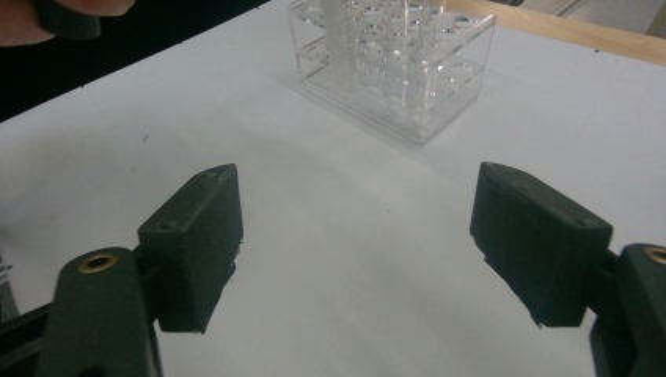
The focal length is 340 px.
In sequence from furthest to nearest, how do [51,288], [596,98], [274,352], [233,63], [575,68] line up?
[233,63] → [575,68] → [596,98] → [51,288] → [274,352]

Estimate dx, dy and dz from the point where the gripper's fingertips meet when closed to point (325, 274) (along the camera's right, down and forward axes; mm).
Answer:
(-13, 46, 97)

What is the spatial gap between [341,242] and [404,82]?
126mm

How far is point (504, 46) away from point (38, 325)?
16.32 inches

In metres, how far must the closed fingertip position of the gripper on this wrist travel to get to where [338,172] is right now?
0.15

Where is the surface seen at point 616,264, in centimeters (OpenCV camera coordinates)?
(5.7, 1.5, 6.8)

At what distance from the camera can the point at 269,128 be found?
0.31 metres

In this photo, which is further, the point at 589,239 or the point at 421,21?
the point at 421,21

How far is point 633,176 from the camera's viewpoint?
0.23 metres

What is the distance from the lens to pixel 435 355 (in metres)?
0.17

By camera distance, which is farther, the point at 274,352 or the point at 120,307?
the point at 274,352

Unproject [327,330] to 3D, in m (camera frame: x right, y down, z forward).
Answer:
(-0.003, 0.078, 0.187)

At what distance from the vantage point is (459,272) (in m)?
0.20

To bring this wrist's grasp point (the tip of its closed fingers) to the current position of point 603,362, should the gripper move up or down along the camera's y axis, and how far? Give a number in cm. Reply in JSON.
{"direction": "down", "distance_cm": 2.7}

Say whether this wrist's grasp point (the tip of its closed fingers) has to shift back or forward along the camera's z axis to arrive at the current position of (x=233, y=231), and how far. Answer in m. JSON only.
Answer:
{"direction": "back", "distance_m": 0.020}

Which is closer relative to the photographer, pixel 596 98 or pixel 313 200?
pixel 313 200

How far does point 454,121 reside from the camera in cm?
28.8

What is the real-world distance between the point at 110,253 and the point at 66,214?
25.1cm

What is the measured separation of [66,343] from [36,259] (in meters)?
0.25

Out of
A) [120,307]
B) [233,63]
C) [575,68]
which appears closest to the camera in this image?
[120,307]

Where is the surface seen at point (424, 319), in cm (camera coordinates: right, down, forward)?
(5.0, 7.2, 18.6)

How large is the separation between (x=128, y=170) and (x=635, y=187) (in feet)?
1.25

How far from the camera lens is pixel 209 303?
7.8 cm

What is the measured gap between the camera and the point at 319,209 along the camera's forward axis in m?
0.24

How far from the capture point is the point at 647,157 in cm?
24.2

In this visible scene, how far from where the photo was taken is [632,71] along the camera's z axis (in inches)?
12.07

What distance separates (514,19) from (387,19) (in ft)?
0.92
